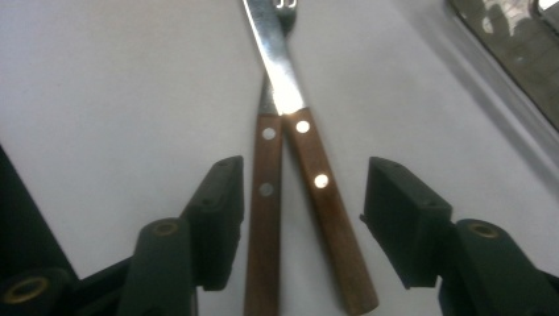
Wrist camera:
Say whether pixel (355, 279) sits closer to the lens than pixel (243, 113) does.
Yep
What distance separates pixel (537, 141) from the camera, in m? Round it. Leave out the unit.
0.15
Can you tell how far pixel (16, 202) is from the camera, in m? Round it. Leave out the unit.
0.14
How far from the camera would you say pixel (534, 116) is, in m? Round it. Leave out the unit.
0.15
0.02 m: is pixel (164, 285) farther than that from the camera?
Yep
